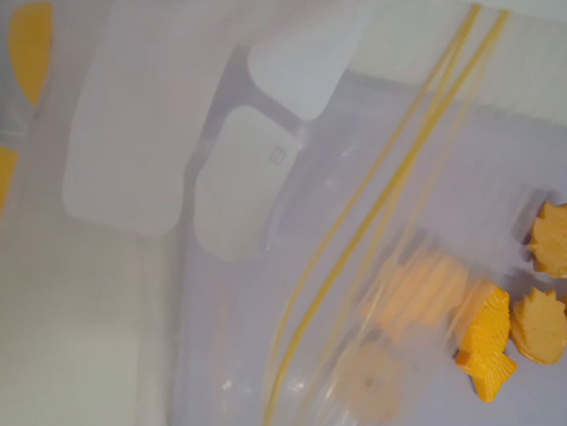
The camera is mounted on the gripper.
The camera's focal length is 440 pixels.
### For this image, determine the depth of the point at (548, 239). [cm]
Depth: 28.8 centimeters.

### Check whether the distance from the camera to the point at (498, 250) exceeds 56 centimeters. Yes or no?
no

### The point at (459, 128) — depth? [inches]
11.8 inches, roughly.

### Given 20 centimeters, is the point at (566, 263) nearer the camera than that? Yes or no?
no

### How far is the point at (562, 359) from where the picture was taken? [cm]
Approximately 29.5 centimeters.

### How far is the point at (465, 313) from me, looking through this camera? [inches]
Around 10.5 inches.

